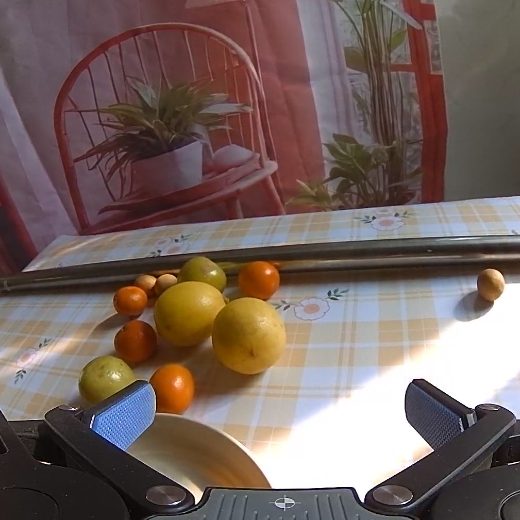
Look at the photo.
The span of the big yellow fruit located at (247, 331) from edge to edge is 5.4 cm.
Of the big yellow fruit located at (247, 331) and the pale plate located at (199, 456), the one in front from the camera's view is the pale plate.
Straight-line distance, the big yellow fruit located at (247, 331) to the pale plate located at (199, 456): 9.3 cm.
